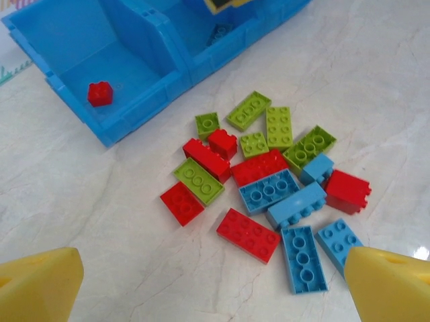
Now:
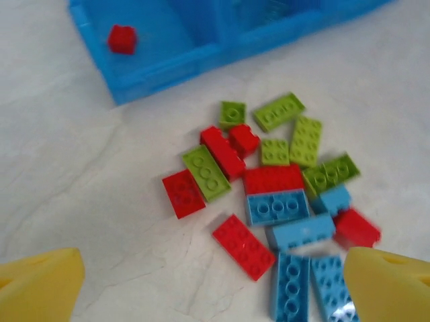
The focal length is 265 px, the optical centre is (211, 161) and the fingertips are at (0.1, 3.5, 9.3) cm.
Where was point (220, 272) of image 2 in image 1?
[234, 265]
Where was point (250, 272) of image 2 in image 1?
[260, 255]
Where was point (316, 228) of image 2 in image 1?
[308, 198]
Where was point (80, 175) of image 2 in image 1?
[90, 216]
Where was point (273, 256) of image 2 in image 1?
[277, 235]
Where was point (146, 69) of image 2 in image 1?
[122, 109]
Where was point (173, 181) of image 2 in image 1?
[170, 195]
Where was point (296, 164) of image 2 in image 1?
[275, 149]
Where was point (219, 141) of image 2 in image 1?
[201, 149]
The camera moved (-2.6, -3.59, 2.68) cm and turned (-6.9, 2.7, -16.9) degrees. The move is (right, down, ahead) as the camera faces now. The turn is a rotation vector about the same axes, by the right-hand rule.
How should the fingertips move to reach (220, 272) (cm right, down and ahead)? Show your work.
Match in image 1: (234, 265)
Lens distortion: small
Without the rotation = (234, 265) rotated by (6.9, -2.7, 16.9) degrees = (196, 230)
Parallax in y = 230 - 272 = -42 px
Pixels from centre = 230 - 161 = 69 px
Depth = (focal length * move down - pixels from centre * move ahead) / parallax = (265 * (-3.59) - 69 * 2.68) / (-42) = (-951.35 - 184.92) / (-42) = -1136.27 / (-42) = 27.1 cm
Right of the camera = (x - centre x) * depth / focal length = (220 - 211) * 27.1 / 265 = 0.9 cm
Down from the camera = (y - centre y) * depth / focal length = (272 - 161) * 27.1 / 265 = 11.4 cm
Offset = (right, down, depth) - fingertips = (0.9, 11.4, 27.1) - (0.1, 3.5, 9.3) = (0.8, 7.9, 17.8) cm
Between the fingers? no
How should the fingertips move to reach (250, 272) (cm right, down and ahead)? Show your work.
Match in image 1: (260, 255)
Lens distortion: small
Without the rotation = (260, 255) rotated by (6.9, -2.7, 16.9) degrees = (222, 228)
Parallax in y = 228 - 272 = -44 px
Pixels from centre = 228 - 161 = 67 px
Depth = (focal length * move down - pixels from centre * move ahead) / parallax = (265 * (-3.59) - 67 * 2.68) / (-44) = (-951.35 - 179.56) / (-44) = -1130.91 / (-44) = 25.7 cm
Right of the camera ≈ 3.9 cm
Down from the camera ≈ 10.9 cm
Offset = (right, down, depth) - fingertips = (3.9, 10.9, 25.7) - (0.1, 3.5, 9.3) = (3.8, 7.4, 16.4) cm
Between the fingers? no
